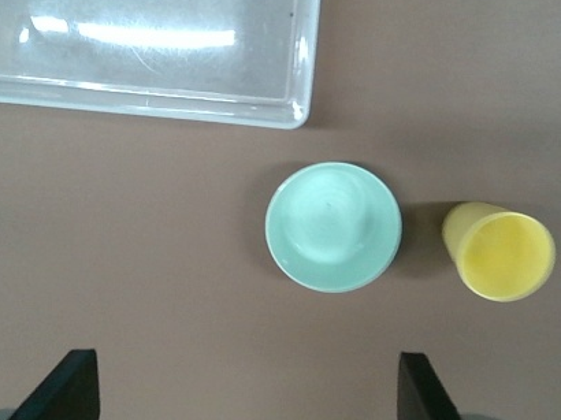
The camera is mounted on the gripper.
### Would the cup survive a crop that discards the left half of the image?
Yes

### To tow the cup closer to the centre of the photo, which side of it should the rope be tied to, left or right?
Left

